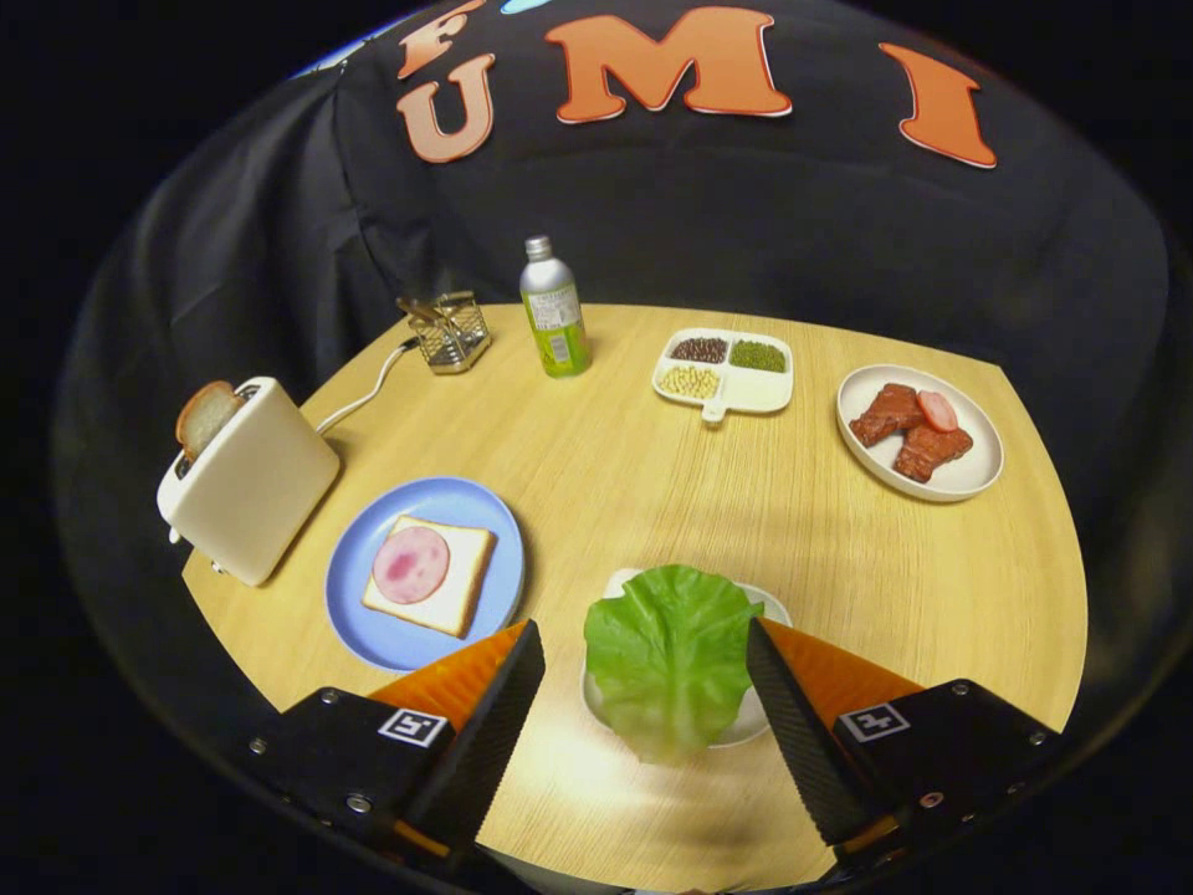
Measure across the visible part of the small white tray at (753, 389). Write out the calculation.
Actual size ~ 16.1 cm
Edge pixels: (653, 369), (792, 385)
Size in the image = sqrt((792 - 653)**2 + (385 - 369)**2) = 140 px
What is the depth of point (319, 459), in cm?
36.7
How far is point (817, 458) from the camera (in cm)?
36.8
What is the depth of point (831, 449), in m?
0.374
